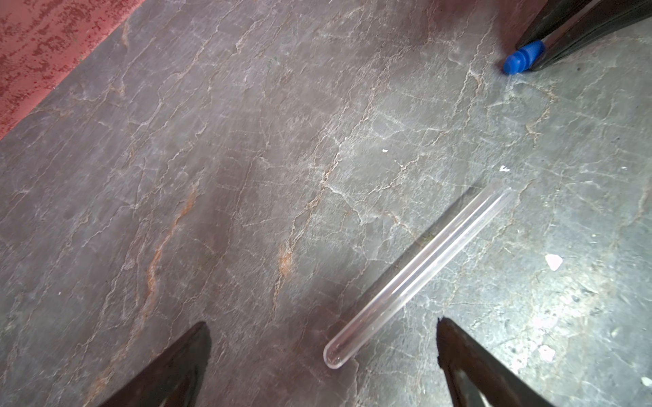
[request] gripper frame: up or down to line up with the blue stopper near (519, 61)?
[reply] up
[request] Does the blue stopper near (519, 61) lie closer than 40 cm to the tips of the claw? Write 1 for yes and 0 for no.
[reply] 1
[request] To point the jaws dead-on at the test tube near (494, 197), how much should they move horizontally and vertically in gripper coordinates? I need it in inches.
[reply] right 4.5 in; up 0.9 in
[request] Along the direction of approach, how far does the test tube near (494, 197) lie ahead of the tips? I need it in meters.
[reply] approx. 0.075 m
